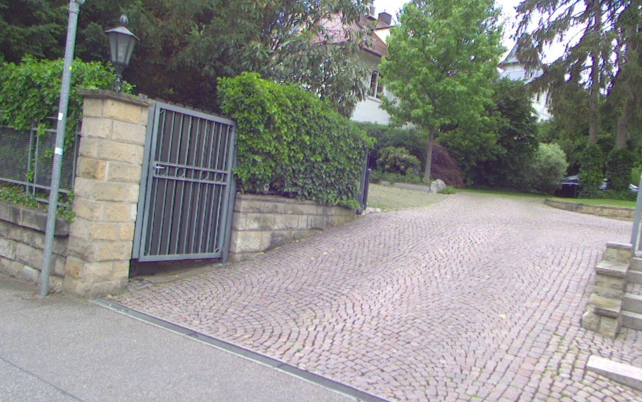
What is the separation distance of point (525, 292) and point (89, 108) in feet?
17.4

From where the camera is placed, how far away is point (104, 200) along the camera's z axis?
17.4 ft

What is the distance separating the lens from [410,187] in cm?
1891

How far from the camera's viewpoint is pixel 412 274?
21.7 feet

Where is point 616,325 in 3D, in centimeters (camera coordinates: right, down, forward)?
(292, 118, 488)

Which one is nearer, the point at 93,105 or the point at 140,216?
the point at 93,105

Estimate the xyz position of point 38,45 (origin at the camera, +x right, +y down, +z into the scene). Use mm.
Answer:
(-3668, -1935, 6712)

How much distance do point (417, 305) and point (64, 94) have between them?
431cm

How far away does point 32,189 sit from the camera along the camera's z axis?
6.26 meters

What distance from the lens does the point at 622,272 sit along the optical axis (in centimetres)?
562

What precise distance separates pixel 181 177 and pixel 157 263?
1062mm

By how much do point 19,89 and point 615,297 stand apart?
7287 mm

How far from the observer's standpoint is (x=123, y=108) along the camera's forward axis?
5.35 meters

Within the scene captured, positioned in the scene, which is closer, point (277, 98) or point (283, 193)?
point (277, 98)

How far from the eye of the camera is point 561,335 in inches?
190

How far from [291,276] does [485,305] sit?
2378mm

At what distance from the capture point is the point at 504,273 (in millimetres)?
6690

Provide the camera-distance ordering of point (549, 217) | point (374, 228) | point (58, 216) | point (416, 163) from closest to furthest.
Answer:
point (58, 216) < point (374, 228) < point (549, 217) < point (416, 163)

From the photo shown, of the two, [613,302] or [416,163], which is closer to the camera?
[613,302]

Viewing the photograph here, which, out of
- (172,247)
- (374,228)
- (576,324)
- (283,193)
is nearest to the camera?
(576,324)

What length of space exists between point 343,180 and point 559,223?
5.47m

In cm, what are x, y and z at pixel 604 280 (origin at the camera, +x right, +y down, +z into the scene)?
(327, 88, 571)

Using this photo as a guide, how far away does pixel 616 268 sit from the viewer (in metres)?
5.96
